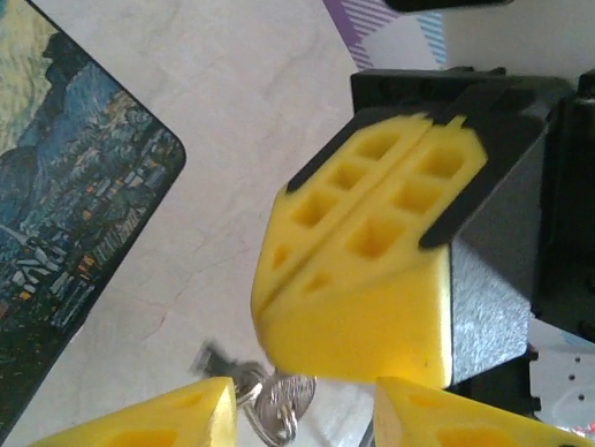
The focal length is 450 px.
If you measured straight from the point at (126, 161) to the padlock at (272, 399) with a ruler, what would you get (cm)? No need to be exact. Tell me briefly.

It comes to 24 centimetres.

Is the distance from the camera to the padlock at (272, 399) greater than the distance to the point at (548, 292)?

yep

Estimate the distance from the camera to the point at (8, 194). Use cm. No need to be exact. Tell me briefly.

Looks like 20 centimetres.

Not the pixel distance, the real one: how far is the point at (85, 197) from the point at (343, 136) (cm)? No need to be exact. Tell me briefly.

Approximately 16 centimetres.

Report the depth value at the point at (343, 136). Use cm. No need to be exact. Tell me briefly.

The camera is 12 centimetres from the point at (343, 136).

